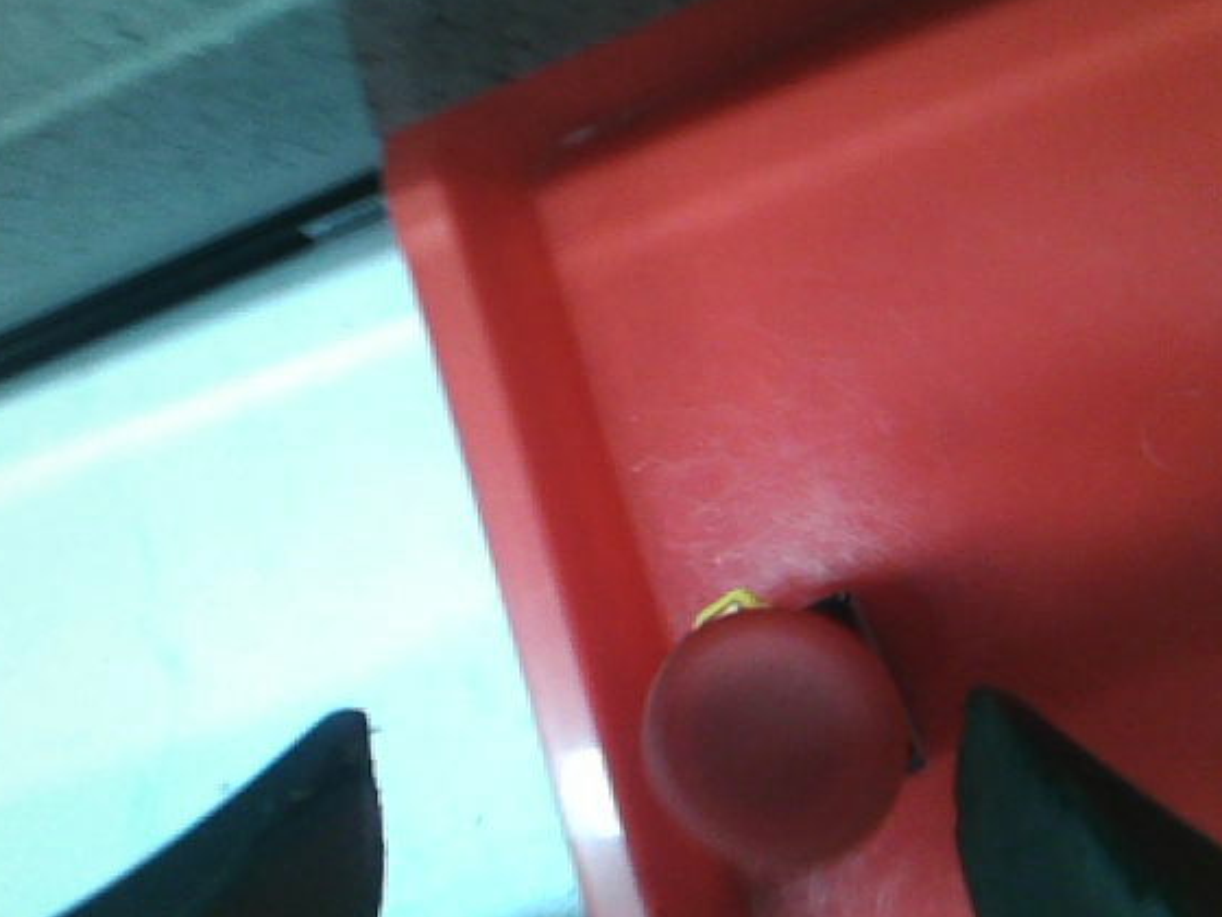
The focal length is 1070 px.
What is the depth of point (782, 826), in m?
0.149
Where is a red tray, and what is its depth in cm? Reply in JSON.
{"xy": [1017, 319], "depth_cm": 22.3}
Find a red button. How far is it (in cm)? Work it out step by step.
Location: (771, 736)
Opposite edges: (709, 618), (844, 855)
Size in the image = √((844 - 709)² + (855 - 618)²) = 273 px
True size ≈ 3.7 cm
Distance from the camera = focal length · true size / size in the image = 1070 · 3.7 / 273 = 14.5 cm
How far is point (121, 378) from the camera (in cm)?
27.5
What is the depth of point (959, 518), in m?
0.223
